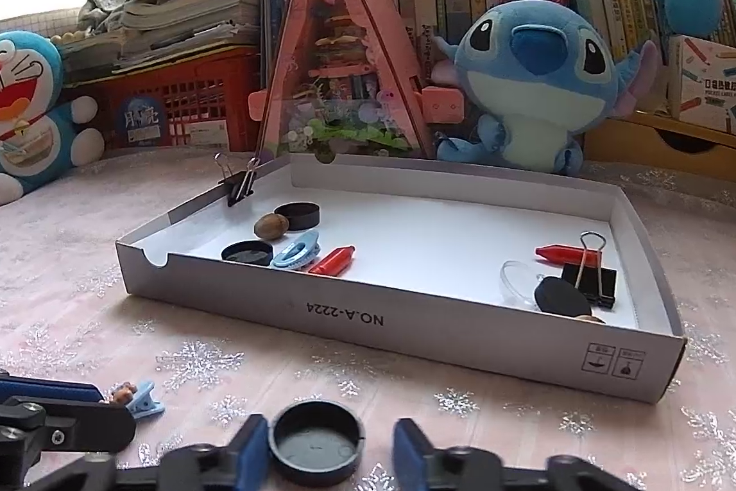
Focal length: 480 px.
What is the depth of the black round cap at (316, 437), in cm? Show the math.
Physical span ~ 3.0 cm
Opposite edges: (316, 400), (316, 487)
Span in the image = 487 - 400 = 87 px
Depth = focal length * physical span / span in the image = 480 * 3.0 / 87 = 16.6 cm
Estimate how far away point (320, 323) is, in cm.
22.6
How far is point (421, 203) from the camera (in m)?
0.38
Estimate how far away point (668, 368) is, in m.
0.16
